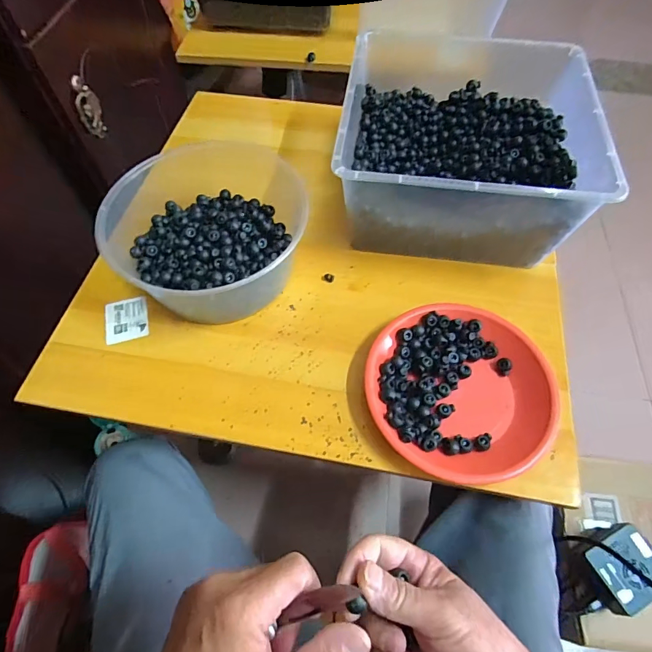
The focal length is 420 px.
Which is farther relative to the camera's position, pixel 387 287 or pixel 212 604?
pixel 387 287

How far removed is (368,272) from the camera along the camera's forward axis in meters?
0.536

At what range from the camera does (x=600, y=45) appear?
1977mm

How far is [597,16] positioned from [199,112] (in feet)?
7.282

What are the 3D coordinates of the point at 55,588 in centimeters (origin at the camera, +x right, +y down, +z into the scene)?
(-44.5, 43.2, 68.7)

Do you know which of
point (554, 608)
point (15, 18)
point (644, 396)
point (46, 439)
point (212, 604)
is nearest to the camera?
point (212, 604)

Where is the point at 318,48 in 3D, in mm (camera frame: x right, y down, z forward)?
(-14, -522, 785)

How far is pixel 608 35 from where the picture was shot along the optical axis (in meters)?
1.922

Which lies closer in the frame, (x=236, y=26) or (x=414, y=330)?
(x=414, y=330)

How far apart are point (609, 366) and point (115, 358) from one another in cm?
112.8

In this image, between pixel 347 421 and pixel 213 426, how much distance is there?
0.143 metres

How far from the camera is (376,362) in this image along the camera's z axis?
45.3cm

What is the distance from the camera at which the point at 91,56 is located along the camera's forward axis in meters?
0.595

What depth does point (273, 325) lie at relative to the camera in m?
0.502

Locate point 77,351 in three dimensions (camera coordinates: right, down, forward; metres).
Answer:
(-0.289, 0.030, 0.484)

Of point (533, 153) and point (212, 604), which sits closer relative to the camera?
point (212, 604)

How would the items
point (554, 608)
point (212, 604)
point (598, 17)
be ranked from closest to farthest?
point (212, 604)
point (554, 608)
point (598, 17)

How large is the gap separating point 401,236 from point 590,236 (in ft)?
3.019

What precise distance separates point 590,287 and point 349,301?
95.0cm

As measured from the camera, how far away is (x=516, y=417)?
442mm

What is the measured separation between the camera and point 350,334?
499mm

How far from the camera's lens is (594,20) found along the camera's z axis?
196.7 cm

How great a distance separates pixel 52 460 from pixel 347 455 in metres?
0.571
